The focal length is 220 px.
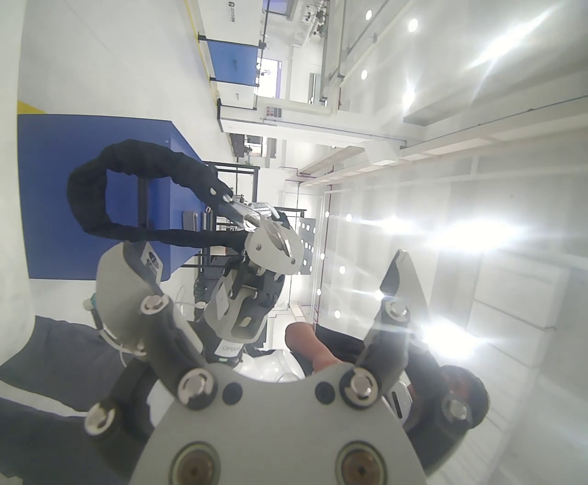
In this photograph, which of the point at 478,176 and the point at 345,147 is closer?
the point at 478,176

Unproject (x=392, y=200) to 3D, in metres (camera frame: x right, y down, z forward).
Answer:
(2.834, -1.098, 5.743)

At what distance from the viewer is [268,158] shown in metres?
7.751

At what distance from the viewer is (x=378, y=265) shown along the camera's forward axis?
6210 millimetres

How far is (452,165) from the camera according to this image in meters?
4.331

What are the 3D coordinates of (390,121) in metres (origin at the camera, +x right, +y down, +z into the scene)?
(2.448, -2.819, 5.020)

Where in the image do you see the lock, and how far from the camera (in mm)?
(244, 217), 192 mm

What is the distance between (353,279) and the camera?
7054 millimetres

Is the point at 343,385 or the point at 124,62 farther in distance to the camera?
the point at 124,62

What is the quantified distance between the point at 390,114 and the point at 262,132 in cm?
341.9

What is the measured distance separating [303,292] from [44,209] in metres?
8.346

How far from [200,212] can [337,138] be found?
569.4cm

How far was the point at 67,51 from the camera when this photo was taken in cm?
105.9

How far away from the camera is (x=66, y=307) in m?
1.230

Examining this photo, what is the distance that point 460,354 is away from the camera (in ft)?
13.920

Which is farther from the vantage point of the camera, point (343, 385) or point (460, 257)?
point (460, 257)

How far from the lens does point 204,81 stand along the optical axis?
14.635ft

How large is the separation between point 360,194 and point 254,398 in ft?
24.231
